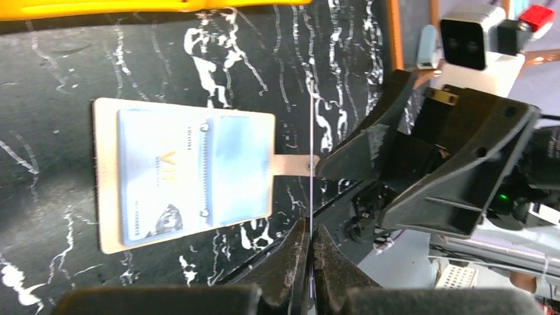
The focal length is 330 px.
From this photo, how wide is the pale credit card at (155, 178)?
2.6 inches
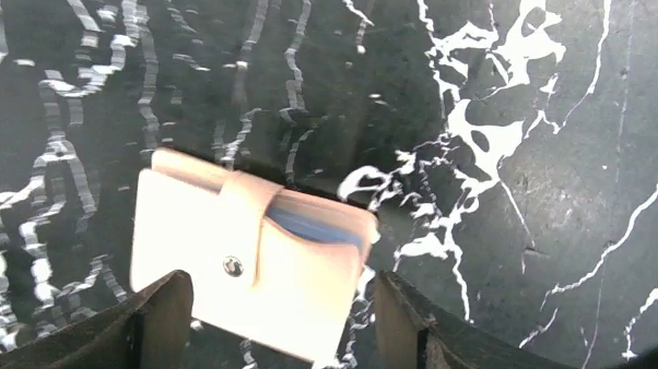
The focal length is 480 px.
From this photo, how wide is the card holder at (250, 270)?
4.2 inches
